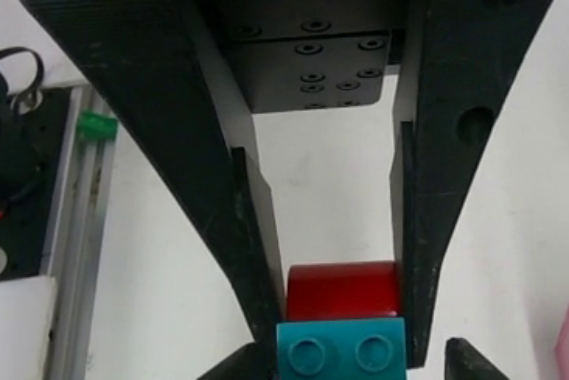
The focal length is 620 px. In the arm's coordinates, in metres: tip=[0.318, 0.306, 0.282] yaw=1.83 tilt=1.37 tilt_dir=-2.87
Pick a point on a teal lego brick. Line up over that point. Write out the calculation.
Teal lego brick: pixel (341, 368)
Where the gripper would land: (357, 357)
Gap right in the picture ≈ -0.005 m
Gap up in the picture ≈ -0.002 m
Picture right, in the arm's axes = (cos(yaw), sin(yaw)) = (cos(1.83), sin(1.83)) = (-0.256, 0.967)
Picture up, in the arm's axes = (-sin(yaw), cos(yaw)) = (-0.967, -0.256)
Move = gap right × picture right + gap up × picture up = -0.005 × (-0.256, 0.967) + (-0.002) × (-0.967, -0.256) = (0.003, -0.004) m
New position = tip + move = (0.318, 0.306) + (0.003, -0.004) = (0.321, 0.302) m
Distance to move = √(0.003² + (-0.004)²) = 0.005 m
Lined up before the move (within 0.02 m)? 0.005 < 0.02, so yes
